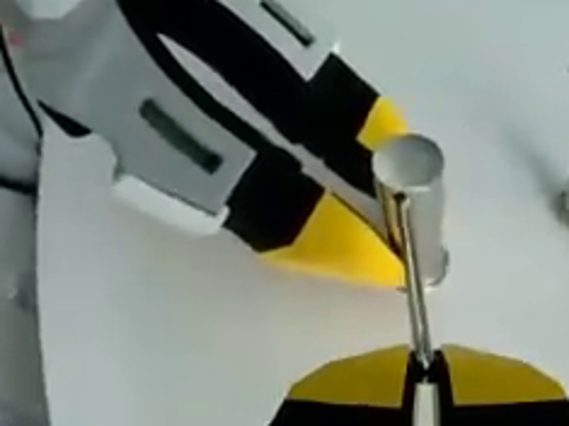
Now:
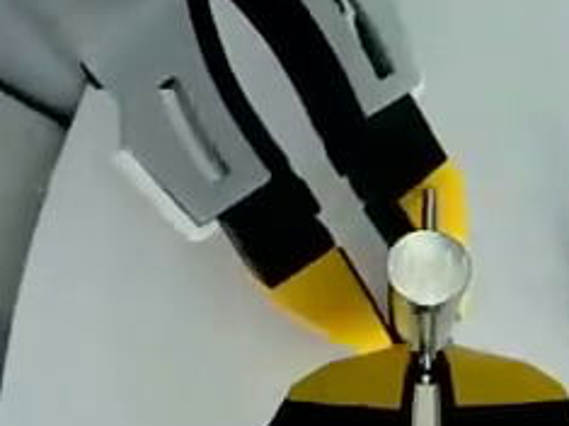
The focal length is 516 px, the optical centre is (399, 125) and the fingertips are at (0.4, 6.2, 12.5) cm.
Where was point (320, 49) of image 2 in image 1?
[254, 39]
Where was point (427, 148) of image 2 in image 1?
[363, 91]
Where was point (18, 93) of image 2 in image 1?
out of view
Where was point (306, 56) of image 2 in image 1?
[245, 48]
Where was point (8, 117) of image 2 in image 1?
out of view
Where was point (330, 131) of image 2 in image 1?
[276, 112]
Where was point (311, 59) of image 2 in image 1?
[249, 49]
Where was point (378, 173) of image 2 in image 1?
[330, 128]
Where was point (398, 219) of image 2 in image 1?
[360, 153]
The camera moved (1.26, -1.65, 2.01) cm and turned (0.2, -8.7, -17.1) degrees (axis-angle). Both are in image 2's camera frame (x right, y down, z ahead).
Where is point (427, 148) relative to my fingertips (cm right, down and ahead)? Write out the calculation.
Match in image 1: (363, 91)
Lens distortion: small
Corrected for the turn = (363, 91) rotated by (-0.2, 8.7, 17.1) degrees = (452, 95)
Disparity in y = 95 − 148 = -53 px
Pixels from centre = 95 − 125 = -30 px
Depth = (focal length × move down − pixels from centre × move ahead) ÷ disparity = (516 × (-1.65) − (-30) × 2.01) ÷ (-53) = (-851.4 − (-60.3)) ÷ (-53) = -791.1 ÷ (-53) = 14.9 cm
Right of the camera = (x − centre x) × depth ÷ focal length = (427 − 399) × 14.9 ÷ 516 = 0.8 cm
Down from the camera = (y − centre y) × depth ÷ focal length = (148 − 125) × 14.9 ÷ 516 = 0.7 cm
Offset = (right, down, depth) − fingertips = (0.8, 0.7, 14.9) − (0.4, 6.2, 12.5) = (0.4, -5.5, 2.4) cm
Between the fingers? no
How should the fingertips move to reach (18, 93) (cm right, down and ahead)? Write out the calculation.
Match in image 1: out of view, so can't triangulate
Estimated depth ≈ 21.2 cm
Right of the camera ≈ -19.7 cm
Down from the camera ≈ -1.7 cm
Offset = (right, down, depth) − fingertips = (-19.7, -1.7, 21.2) − (0.4, 6.2, 12.5) = (-20.1, -7.9, 8.7) cm
Between the fingers? no
